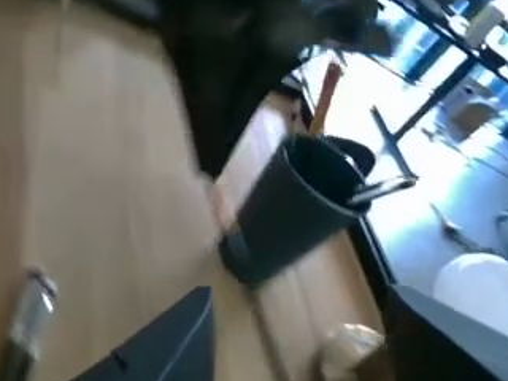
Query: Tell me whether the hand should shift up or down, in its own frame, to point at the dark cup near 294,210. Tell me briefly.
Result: You'd move down.
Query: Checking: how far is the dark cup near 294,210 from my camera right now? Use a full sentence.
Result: The distance from the camera to the dark cup near 294,210 is 0.349 m.
